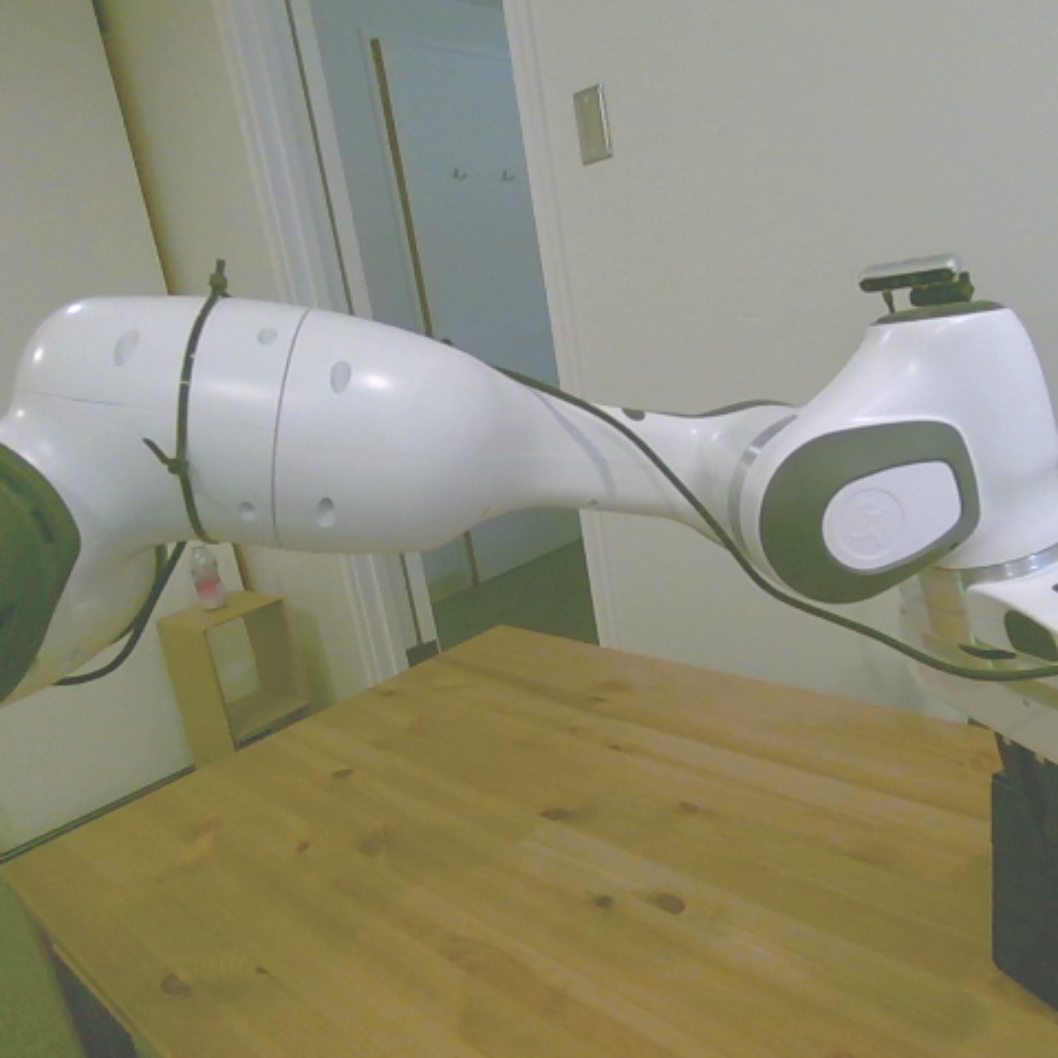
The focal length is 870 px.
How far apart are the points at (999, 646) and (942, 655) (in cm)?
9.7
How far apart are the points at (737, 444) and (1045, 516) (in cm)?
16.0
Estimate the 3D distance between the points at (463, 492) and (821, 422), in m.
0.171
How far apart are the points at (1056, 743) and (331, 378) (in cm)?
40.4
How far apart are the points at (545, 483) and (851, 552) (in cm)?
17.1
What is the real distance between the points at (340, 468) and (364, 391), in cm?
3.2
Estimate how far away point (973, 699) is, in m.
0.525
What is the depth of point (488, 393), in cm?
39.7
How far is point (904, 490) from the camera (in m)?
0.399
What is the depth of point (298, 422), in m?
0.339
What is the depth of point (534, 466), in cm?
46.5
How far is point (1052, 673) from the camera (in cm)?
42.6
